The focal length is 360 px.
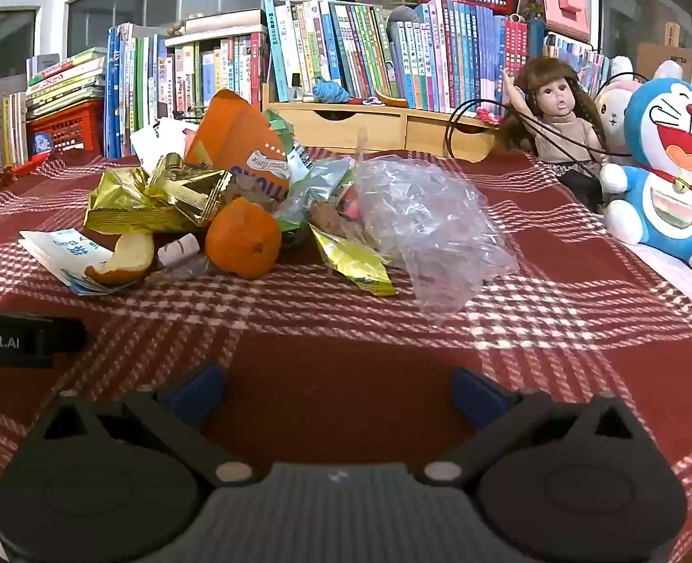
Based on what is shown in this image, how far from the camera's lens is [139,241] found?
218mm

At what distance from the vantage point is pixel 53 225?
283 millimetres

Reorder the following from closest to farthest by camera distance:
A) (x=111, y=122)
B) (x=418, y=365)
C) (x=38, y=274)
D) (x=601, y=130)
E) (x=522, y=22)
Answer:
(x=418, y=365) < (x=38, y=274) < (x=601, y=130) < (x=522, y=22) < (x=111, y=122)

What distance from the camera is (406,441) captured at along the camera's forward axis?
0.413ft

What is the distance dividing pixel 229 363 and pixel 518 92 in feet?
1.883

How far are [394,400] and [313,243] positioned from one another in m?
0.149

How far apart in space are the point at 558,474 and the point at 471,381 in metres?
0.072

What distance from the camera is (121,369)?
14.3 centimetres

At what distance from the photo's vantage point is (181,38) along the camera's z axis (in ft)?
1.714

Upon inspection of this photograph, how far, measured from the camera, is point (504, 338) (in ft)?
0.582

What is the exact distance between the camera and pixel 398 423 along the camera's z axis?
0.133 m

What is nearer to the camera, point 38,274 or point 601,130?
point 38,274

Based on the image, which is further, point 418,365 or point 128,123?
point 128,123

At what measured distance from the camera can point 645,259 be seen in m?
0.292

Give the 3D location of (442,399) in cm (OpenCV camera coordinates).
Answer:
(4.1, 5.0, 14.3)

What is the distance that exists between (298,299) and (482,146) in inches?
21.24

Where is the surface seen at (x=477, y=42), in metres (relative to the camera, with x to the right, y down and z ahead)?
(0.249, -0.449, 0.529)

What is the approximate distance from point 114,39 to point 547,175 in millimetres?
824

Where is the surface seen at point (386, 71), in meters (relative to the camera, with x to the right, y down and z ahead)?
(0.079, -0.402, 0.599)

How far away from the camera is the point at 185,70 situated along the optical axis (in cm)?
56.5

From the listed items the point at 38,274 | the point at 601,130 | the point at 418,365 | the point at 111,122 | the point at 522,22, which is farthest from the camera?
the point at 111,122

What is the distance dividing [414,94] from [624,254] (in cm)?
45.7

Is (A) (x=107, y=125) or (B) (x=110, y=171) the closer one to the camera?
(B) (x=110, y=171)
